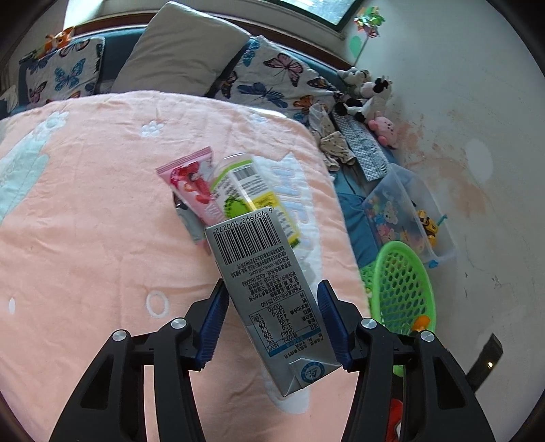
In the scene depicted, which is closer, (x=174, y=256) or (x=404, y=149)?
(x=174, y=256)

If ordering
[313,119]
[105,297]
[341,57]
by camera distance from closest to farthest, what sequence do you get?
1. [105,297]
2. [313,119]
3. [341,57]

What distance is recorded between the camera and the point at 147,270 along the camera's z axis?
7.55 inches

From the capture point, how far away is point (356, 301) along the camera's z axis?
0.905 feet

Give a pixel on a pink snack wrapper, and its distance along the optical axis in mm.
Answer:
(191, 183), 236 mm

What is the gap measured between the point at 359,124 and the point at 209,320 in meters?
1.23

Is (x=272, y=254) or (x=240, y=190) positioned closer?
(x=272, y=254)

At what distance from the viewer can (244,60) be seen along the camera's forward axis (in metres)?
0.76

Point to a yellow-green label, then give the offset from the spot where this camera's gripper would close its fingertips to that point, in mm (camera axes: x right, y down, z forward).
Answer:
[252,197], offset (-19, -68, 73)

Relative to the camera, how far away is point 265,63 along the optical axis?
30.61 inches

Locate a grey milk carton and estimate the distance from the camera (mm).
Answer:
[262,282], 104 mm

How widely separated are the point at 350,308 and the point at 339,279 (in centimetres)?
20.5

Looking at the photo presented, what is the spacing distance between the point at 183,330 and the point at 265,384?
0.17 metres

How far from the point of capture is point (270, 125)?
406 millimetres

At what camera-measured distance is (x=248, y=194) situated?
0.665ft

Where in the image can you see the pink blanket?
[85,238]

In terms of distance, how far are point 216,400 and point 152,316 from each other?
10.8cm

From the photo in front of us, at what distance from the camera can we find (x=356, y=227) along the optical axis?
0.82 meters

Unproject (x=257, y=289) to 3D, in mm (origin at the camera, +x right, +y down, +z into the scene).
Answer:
(-7, 29, 102)

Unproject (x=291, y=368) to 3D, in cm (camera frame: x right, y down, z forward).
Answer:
(1.0, 7.4, 9.5)

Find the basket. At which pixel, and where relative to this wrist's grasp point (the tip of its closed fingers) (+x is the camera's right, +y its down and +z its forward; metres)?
[402,289], offset (0.326, 0.110, 0.307)

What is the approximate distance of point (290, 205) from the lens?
31.8 cm
